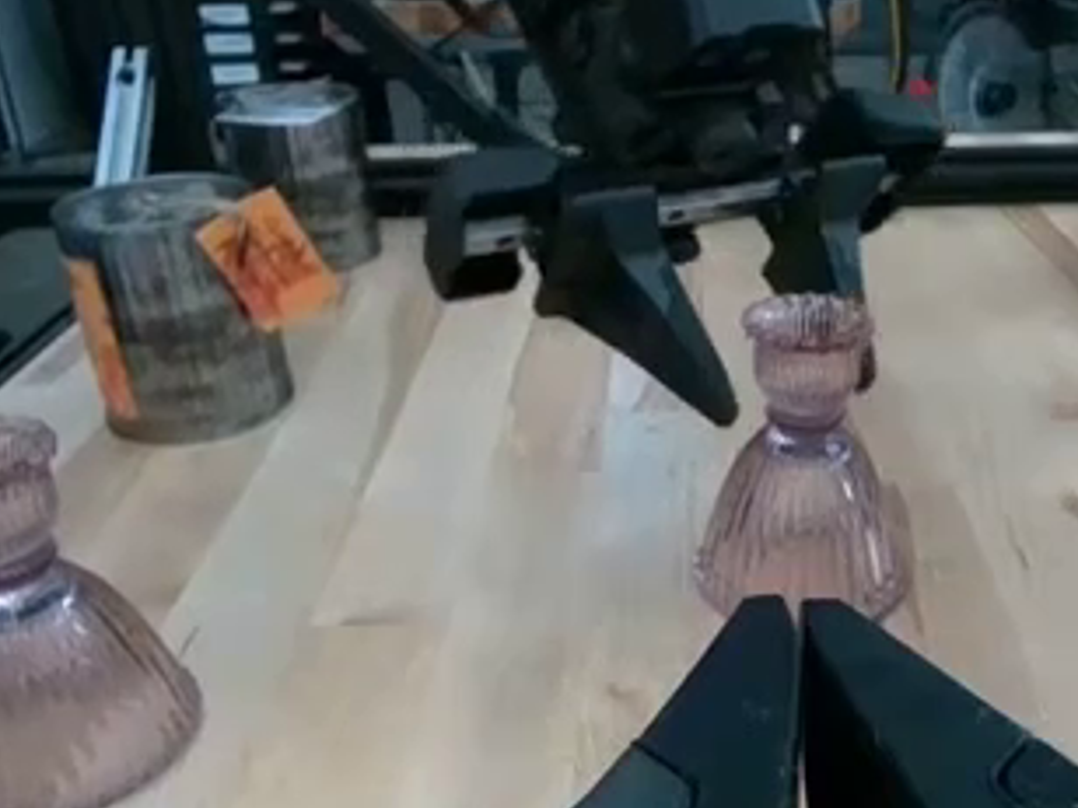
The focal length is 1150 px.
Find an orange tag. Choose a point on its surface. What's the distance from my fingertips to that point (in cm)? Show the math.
Where the fingertips would meet: at (818, 659), depth ≈ 10.9 cm
Orange tag: at (260, 246), depth ≈ 44.5 cm
Ahead = object depth - fingertip depth = 44.5 - 10.9 = 33.6 cm
Right of the fingertips ≈ -18.5 cm
Down from the fingertips ≈ -10.4 cm
Total distance = sqrt(ahead^2 + right^2 + down^2) = sqrt(33.6^2 + (-18.5)^2 + (-10.4)^2) = 39.7 cm
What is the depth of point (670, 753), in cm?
7.3
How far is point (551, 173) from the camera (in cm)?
35.3
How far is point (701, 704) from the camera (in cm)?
8.1
